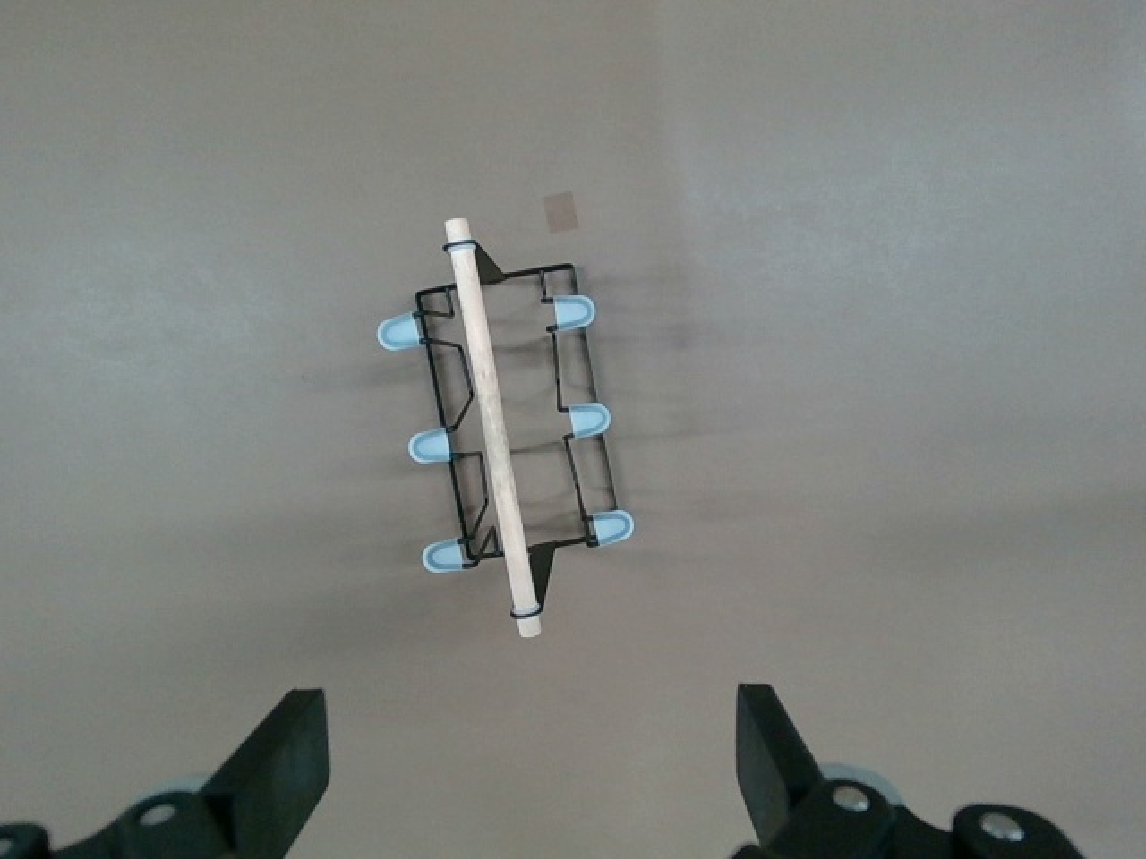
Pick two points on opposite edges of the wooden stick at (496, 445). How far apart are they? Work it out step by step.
Real size: about 24.8 cm
Endpoints: (456, 218), (530, 636)
Size in the image = sqrt((530 - 456)^2 + (636 - 218)^2) = 424 px
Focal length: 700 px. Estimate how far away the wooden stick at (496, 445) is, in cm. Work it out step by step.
Distance = focal length * real size / size in the image = 700 * 24.8 / 424 = 40.9 cm
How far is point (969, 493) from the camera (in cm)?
58.2
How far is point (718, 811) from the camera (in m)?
0.617
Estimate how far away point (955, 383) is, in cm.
57.2
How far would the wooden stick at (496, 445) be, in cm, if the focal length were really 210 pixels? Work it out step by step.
Distance = focal length * real size / size in the image = 210 * 24.8 / 424 = 12.3 cm
